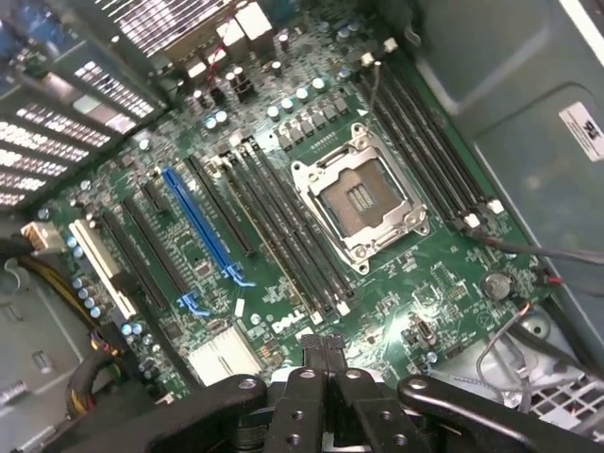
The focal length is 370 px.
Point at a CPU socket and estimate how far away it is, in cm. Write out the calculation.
Location: (355, 189)
Opposite edges: (330, 152), (390, 243)
Span in pixels = sqrt((390 - 330)^2 + (243 - 152)^2) = 109 px
Physical span ≈ 8.4 cm
Depth = focal length * physical span / span in pixels = 370 * 8.4 / 109 = 28.5 cm
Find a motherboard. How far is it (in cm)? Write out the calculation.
Location: (294, 203)
Opposite edges: (129, 341), (455, 134)
Span in pixels = sqrt((455 - 129)^2 + (341 - 134)^2) = 386 px
Physical span ≈ 30.4 cm
Depth = focal length * physical span / span in pixels = 370 * 30.4 / 386 = 29.1 cm
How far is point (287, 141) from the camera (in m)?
0.289
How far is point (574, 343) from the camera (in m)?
0.301
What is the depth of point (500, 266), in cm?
29.0
